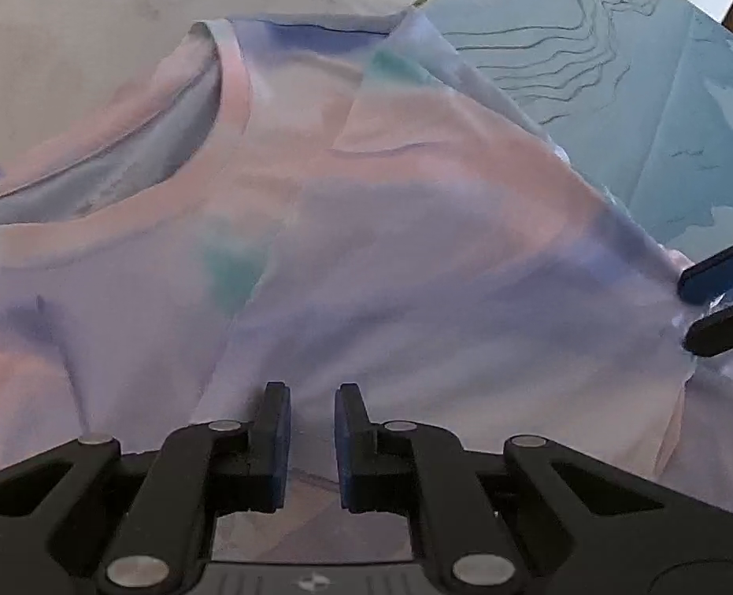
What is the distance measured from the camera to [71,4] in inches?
9.48

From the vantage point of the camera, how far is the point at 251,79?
0.234 meters

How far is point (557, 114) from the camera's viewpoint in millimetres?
260

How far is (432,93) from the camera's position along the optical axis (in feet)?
0.816

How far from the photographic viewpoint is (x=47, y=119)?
8.07 inches

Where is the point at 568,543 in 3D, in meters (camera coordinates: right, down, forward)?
(0.026, 0.031, 0.066)

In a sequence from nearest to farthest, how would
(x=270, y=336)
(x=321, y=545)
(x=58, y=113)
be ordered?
(x=321, y=545) → (x=270, y=336) → (x=58, y=113)

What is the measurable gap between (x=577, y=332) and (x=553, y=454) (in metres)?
0.118

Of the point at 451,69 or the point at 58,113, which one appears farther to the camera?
the point at 451,69

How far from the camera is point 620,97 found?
280 mm

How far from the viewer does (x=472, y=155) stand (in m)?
0.235

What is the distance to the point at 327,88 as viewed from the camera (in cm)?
23.9

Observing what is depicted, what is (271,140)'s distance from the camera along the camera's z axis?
0.219 m

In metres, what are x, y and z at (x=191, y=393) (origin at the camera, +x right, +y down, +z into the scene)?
(-0.051, 0.029, 0.168)

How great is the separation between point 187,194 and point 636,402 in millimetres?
175

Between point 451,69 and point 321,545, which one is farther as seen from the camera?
point 451,69

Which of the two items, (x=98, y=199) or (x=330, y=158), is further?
(x=330, y=158)

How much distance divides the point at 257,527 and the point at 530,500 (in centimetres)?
9.6

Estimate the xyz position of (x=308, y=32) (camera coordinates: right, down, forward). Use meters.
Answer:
(-0.026, -0.123, 0.256)

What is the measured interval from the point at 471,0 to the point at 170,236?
218 millimetres

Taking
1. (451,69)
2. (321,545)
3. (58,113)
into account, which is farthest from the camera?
(451,69)

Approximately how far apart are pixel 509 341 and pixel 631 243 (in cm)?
7.5

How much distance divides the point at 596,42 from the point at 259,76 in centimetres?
19.9
